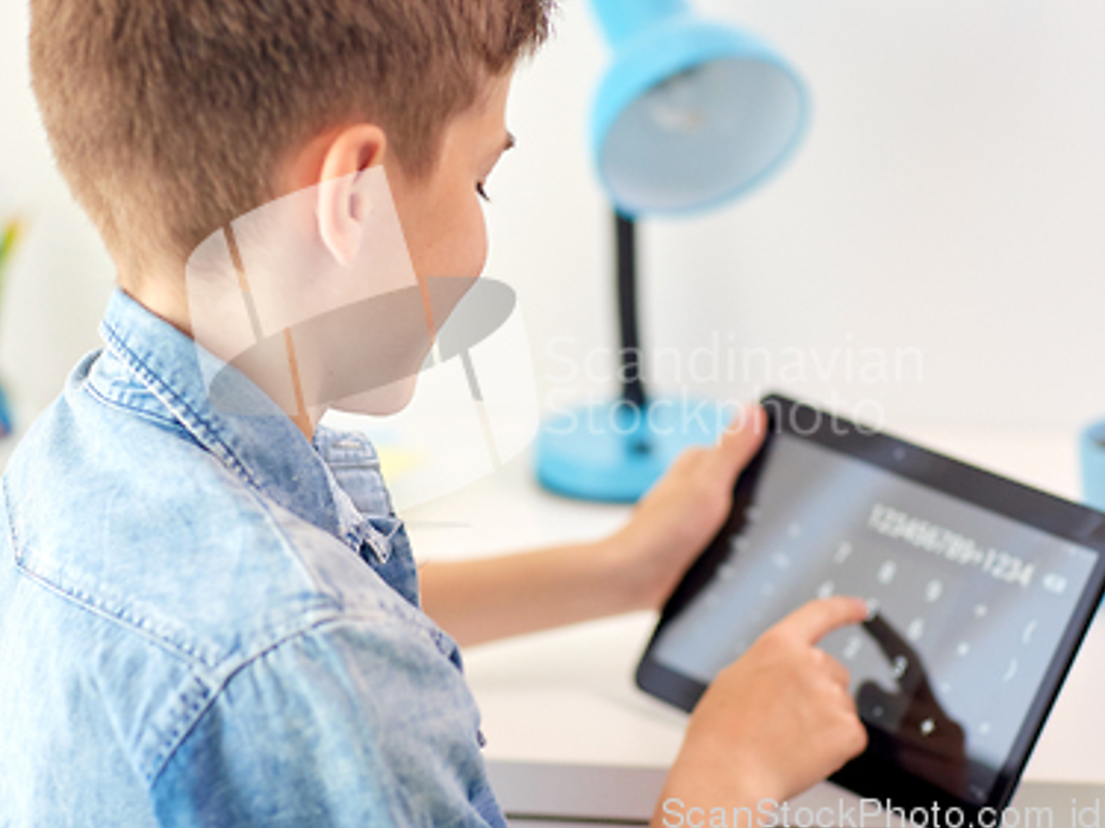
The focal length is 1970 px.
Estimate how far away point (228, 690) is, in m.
0.753
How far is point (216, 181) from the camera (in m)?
0.816
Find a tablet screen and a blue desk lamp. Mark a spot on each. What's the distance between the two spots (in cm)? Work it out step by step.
Tablet screen: pixel (917, 596), depth ≈ 102.8 cm
Blue desk lamp: pixel (667, 163), depth ≈ 118.7 cm
Gap in the image plane ≈ 27.0 cm
Depth gap = 118.7 - 102.8 = 15.9 cm
Straight-line distance = √(gap in the image plane² + depth gap²) = √(27.0² + 15.9²) = 31.3 cm
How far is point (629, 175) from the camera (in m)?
1.170
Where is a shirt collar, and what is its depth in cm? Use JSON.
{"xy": [234, 422], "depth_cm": 84.5}
